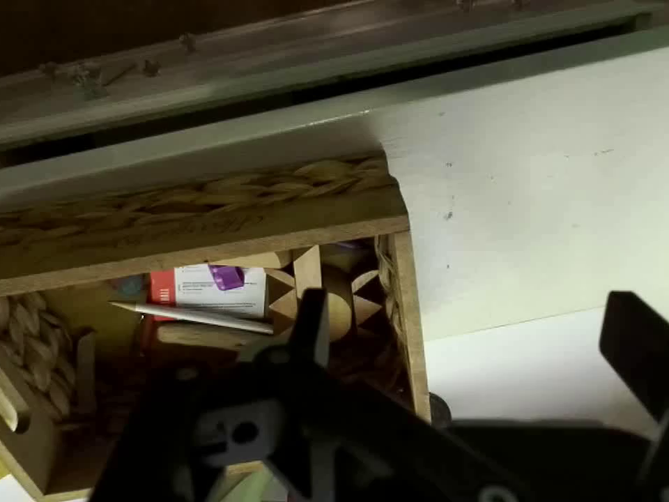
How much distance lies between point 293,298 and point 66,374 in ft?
0.632

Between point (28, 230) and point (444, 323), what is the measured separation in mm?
339

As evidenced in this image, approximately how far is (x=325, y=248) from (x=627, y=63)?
0.267m

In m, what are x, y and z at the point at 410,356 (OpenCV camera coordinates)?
(0.051, 0.070, 0.336)

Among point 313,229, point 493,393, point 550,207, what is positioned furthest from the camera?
point 493,393

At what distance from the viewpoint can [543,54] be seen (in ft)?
1.280

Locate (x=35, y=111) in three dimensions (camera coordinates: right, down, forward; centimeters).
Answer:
(-29.3, -13.7, 52.6)

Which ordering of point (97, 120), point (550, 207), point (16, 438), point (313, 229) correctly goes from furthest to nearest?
1. point (97, 120)
2. point (550, 207)
3. point (16, 438)
4. point (313, 229)

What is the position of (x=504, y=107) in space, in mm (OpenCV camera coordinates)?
(128, -107, 376)

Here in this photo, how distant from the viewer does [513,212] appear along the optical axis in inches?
16.55

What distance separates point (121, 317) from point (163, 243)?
0.585 ft

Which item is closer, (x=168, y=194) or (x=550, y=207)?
(x=168, y=194)

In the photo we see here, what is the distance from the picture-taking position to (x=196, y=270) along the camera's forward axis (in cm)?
43.0

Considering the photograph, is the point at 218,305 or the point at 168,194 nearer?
the point at 168,194

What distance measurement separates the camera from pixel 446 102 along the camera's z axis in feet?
1.218

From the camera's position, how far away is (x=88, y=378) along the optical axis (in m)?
0.442

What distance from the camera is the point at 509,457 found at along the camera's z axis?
0.281ft

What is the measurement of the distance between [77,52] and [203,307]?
989 millimetres

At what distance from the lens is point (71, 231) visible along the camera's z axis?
0.335 metres

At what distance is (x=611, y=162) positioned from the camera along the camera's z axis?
1.321 ft

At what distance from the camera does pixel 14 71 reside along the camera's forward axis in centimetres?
118.8

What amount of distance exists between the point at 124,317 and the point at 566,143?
0.391 m
